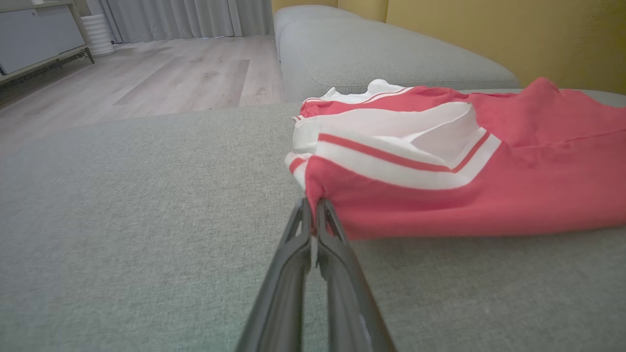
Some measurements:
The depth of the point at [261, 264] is 131 millimeters.
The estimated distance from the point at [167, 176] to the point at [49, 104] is 1972 millimeters.
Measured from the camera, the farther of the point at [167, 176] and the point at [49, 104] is the point at [49, 104].
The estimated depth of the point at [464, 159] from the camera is 164 millimeters.
